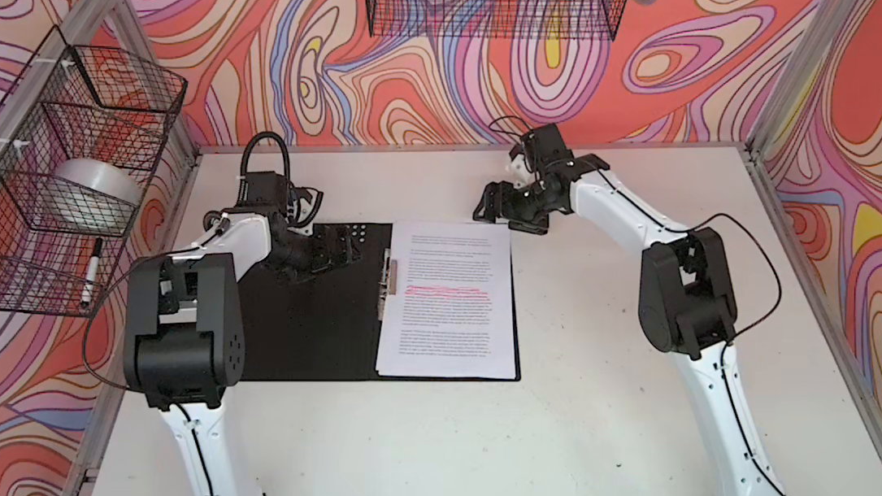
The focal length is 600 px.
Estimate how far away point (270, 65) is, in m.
1.124
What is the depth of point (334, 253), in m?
0.920
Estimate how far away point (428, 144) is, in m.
1.284
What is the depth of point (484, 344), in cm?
95.1
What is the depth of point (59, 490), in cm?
85.1
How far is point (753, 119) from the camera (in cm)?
124.3
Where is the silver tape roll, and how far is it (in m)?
(99, 195), 0.713 m
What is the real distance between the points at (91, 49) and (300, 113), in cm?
42.7
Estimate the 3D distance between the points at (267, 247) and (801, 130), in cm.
100.7
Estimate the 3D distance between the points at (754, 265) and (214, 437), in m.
0.601
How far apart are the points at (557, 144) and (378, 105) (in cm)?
44.1
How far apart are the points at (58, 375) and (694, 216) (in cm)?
108.6
